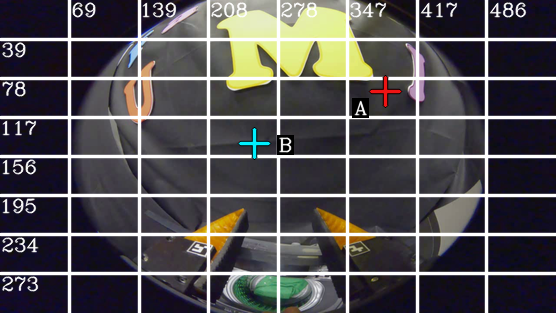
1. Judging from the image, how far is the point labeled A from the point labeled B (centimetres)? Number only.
43.7
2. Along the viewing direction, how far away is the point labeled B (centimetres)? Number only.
41.6
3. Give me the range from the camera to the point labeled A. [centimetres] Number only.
26.5
